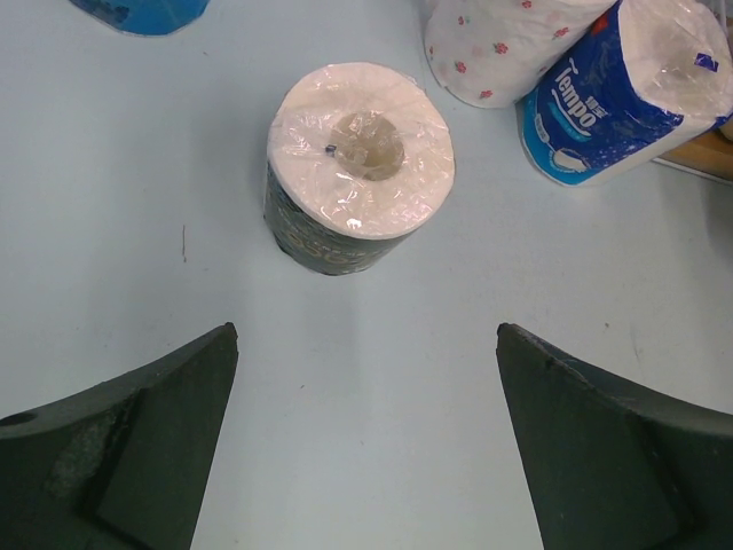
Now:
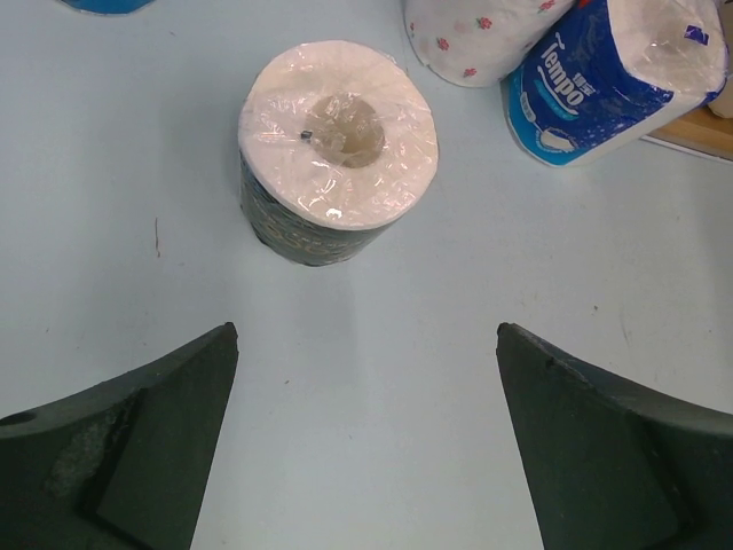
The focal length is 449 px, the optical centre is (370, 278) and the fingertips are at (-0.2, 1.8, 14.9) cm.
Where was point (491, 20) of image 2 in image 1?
[507, 45]
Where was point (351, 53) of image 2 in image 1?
[374, 74]
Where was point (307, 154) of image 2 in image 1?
[331, 166]
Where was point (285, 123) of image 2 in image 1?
[312, 137]
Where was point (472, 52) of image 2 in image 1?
[488, 75]
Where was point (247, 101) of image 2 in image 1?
[277, 116]
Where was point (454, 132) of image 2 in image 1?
[470, 150]
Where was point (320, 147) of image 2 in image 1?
[344, 160]
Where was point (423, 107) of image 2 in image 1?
[441, 125]
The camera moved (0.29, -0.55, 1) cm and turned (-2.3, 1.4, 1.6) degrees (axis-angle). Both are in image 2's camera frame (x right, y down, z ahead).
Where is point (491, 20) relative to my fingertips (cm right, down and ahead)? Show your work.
In image 1: (507, 45)
Lens distortion: small
Corrected for the turn = (507, 45) rotated by (2.3, -1.4, -1.6) degrees = (491, 20)
Shift in x = 491 - 491 = 0 px, too small to triangulate
Depth by eye ≈ 29.7 cm
Right of the camera ≈ 8.1 cm
Down from the camera ≈ -17.3 cm
From the fingertips = (right, down, depth) - fingertips = (8.1, -17.3, 29.7) - (-0.2, 1.8, 14.9) = (8.3, -19.1, 14.8) cm
Between the fingers? no
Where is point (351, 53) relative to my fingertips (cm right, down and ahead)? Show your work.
In image 1: (374, 74)
Lens distortion: small
Corrected for the turn = (374, 74) rotated by (2.3, -1.4, -1.6) degrees = (357, 52)
Shift in x = 357 - 351 = 6 px, too small to triangulate
Depth by eye ≈ 22.6 cm
Right of the camera = (x - centre x) * depth / focal length = (351 - 370) * 22.6 / 449 = -1.0 cm
Down from the camera = (y - centre y) * depth / focal length = (53 - 278) * 22.6 / 449 = -11.3 cm
From the fingertips = (right, down, depth) - fingertips = (-1.0, -11.3, 22.6) - (-0.2, 1.8, 14.9) = (-0.8, -13.1, 7.7) cm
Between the fingers? no
